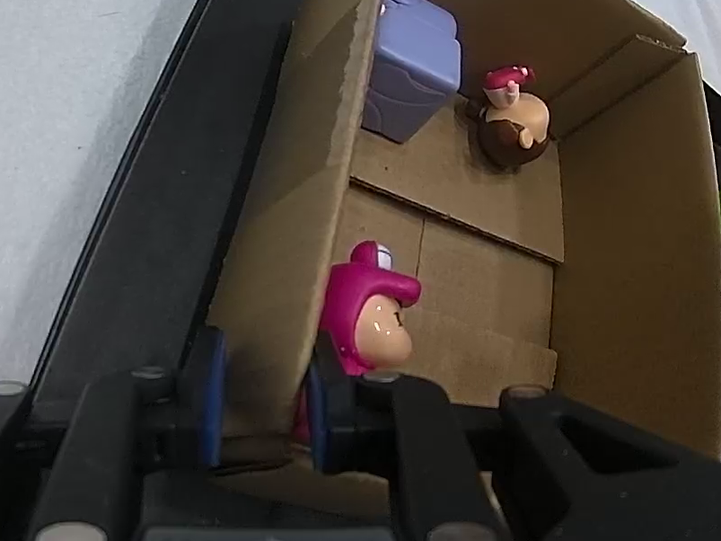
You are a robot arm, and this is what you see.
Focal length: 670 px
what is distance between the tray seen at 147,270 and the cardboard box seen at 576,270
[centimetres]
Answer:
17.0cm.
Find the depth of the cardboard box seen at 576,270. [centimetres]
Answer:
25.4cm.
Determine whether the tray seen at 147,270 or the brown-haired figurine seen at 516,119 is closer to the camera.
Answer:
The tray.
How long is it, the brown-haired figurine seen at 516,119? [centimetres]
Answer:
4.2cm.
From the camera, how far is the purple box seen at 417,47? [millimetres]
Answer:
231mm.
